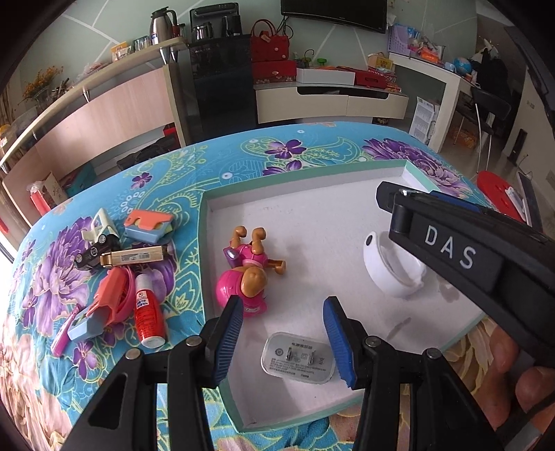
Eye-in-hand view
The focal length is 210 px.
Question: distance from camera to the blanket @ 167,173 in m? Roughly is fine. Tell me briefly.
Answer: The estimated depth of the blanket @ 167,173 from the camera is 0.30 metres.

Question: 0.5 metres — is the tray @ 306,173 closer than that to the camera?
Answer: Yep.

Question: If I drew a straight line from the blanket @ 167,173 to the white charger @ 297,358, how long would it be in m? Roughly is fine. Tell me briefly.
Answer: The direct distance between the blanket @ 167,173 and the white charger @ 297,358 works out to 0.33 metres.

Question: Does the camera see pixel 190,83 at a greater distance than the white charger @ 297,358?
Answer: Yep.

